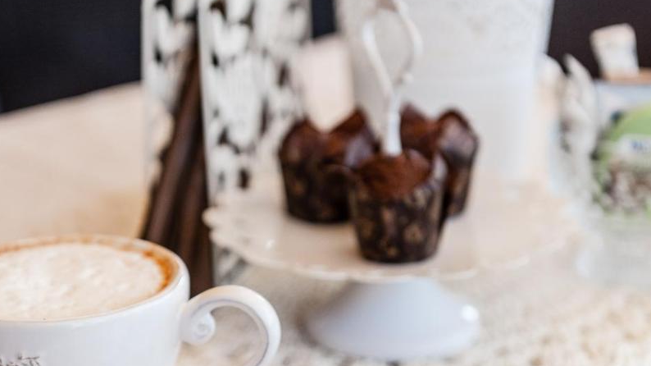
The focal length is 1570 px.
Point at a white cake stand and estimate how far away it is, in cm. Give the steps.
Pixel: (393, 290)
Edge pixels: (214, 242), (563, 242)
Size in pixels = 563 - 214 = 349 px
Real size: about 18.3 cm
Distance = focal length * real size / size in pixels = 1570 * 18.3 / 349 = 82.3 cm
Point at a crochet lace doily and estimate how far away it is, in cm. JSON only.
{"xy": [503, 340], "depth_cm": 82.3}
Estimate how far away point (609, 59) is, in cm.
92.8
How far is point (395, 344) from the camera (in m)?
0.805
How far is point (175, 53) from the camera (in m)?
0.889
